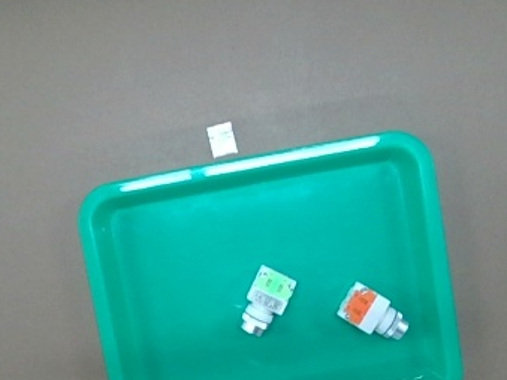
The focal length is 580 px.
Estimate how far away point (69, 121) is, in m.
0.56
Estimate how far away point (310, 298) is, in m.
0.57
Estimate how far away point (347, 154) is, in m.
0.53
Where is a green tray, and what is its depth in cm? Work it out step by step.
Pixel: (335, 214)
Edge pixels: (98, 325), (447, 264)
Size in the image = √((447 − 98)² + (325 − 264)²) = 354 px
Physical size ≈ 32.9 cm
Distance from the camera = focal length × physical size / size in the image = 580 × 32.9 / 354 = 53.9 cm
